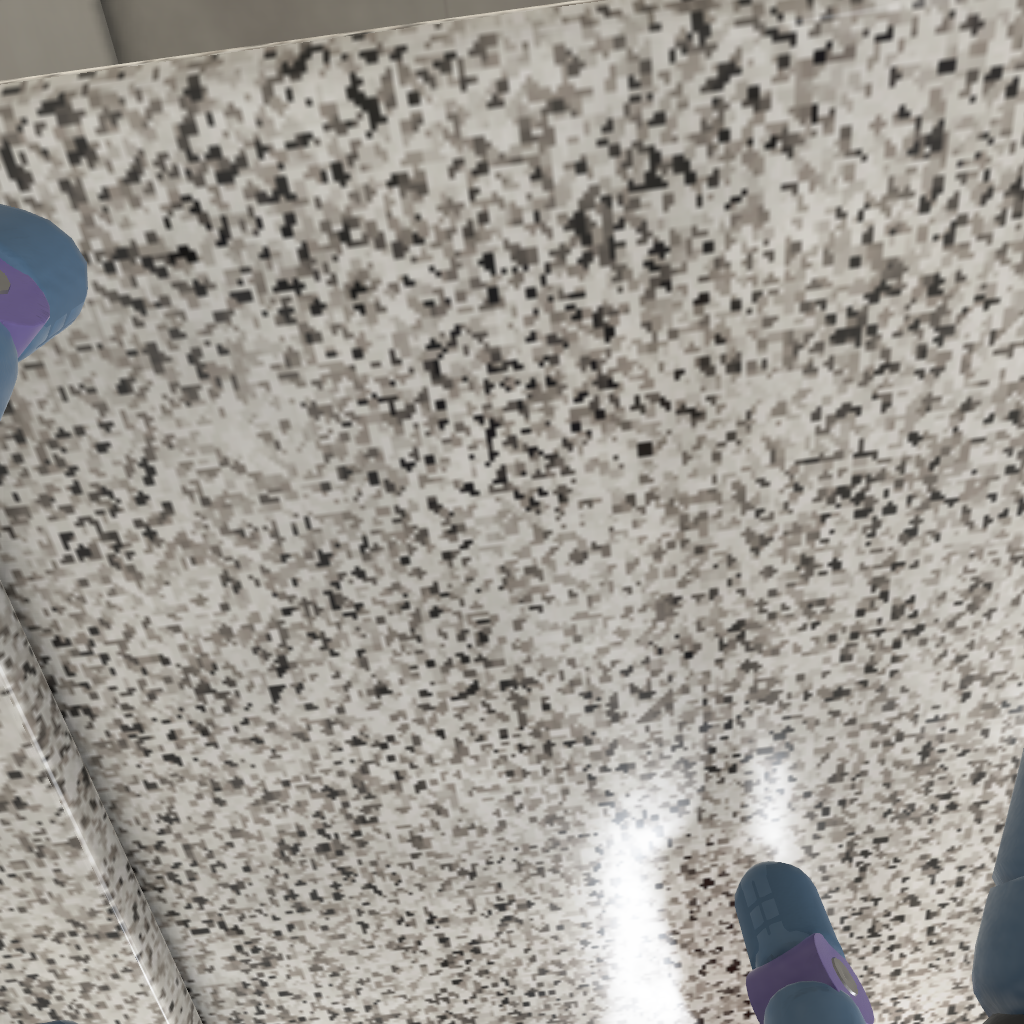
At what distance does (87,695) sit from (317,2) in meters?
0.957

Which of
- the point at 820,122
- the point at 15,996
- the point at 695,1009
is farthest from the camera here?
the point at 695,1009

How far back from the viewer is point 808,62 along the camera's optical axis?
15.8 centimetres

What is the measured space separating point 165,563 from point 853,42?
0.655ft

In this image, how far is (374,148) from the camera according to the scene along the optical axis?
0.532 ft

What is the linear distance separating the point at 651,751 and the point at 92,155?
20.9 centimetres

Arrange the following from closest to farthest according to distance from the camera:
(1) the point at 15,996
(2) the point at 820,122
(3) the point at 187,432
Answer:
(2) the point at 820,122
(3) the point at 187,432
(1) the point at 15,996

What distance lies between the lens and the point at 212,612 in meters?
0.208

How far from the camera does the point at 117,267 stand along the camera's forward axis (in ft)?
0.560

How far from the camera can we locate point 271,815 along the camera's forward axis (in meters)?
0.238

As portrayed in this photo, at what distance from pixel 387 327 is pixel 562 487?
2.29 inches

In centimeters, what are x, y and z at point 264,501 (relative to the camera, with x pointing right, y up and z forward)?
(-6.3, 0.3, 19.5)

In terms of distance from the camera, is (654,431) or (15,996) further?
(15,996)

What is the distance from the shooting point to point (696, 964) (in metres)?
0.272

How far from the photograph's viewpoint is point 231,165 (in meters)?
0.163

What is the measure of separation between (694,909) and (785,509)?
149 millimetres

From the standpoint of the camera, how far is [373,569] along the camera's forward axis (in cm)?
20.4

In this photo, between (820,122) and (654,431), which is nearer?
(820,122)

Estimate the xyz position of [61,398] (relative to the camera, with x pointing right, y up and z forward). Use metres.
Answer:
(-0.107, 0.027, 0.182)

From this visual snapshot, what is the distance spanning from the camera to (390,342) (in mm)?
179

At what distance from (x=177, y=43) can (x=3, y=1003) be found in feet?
3.327

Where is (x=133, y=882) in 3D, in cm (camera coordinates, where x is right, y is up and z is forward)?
(-12.0, -11.7, 24.3)

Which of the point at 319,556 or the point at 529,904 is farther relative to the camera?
the point at 529,904
